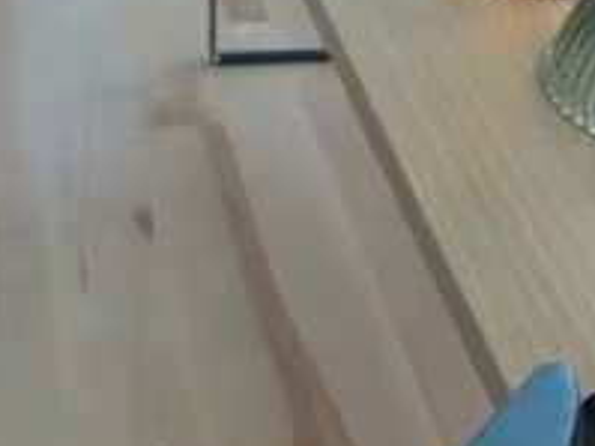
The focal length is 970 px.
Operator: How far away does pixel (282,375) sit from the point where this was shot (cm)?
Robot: 40.4 cm
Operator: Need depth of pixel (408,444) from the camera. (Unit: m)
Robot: 0.381 m
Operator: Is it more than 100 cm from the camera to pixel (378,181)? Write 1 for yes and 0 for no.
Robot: 0
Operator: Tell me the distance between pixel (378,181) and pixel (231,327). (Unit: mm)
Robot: 122 mm
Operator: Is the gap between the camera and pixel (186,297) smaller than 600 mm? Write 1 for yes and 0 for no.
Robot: 1
